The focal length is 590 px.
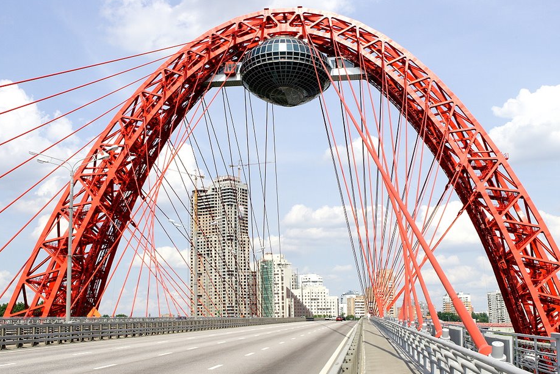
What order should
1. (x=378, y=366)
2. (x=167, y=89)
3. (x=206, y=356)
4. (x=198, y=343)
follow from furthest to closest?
(x=167, y=89) → (x=198, y=343) → (x=206, y=356) → (x=378, y=366)

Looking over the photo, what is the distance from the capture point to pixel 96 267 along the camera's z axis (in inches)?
1796

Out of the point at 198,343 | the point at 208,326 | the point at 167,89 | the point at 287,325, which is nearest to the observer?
the point at 198,343

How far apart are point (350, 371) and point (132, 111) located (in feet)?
131

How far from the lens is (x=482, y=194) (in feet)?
126

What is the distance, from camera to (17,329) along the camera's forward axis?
91.8ft

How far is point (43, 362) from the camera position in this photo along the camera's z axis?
751 inches

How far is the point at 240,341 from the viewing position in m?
33.2

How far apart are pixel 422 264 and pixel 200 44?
83.6 ft

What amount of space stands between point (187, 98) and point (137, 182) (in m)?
7.93

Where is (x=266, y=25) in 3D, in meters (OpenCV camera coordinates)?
(-1.05, -12.60, 46.14)

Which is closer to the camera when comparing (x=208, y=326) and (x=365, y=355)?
(x=365, y=355)

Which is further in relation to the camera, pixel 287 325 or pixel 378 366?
pixel 287 325

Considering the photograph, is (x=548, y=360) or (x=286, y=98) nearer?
(x=548, y=360)

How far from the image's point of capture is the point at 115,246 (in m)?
46.8

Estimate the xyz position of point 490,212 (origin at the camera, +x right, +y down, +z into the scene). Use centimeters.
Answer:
(1381, 170, 3853)

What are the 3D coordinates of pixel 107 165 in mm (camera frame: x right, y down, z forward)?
(-13081, -1653, 44996)

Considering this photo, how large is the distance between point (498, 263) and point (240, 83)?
2429cm

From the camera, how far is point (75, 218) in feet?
144

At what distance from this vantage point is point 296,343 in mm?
32877

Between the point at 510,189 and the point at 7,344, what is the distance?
31.1 metres

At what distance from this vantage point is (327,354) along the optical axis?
2472 centimetres

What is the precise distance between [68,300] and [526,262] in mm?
28661
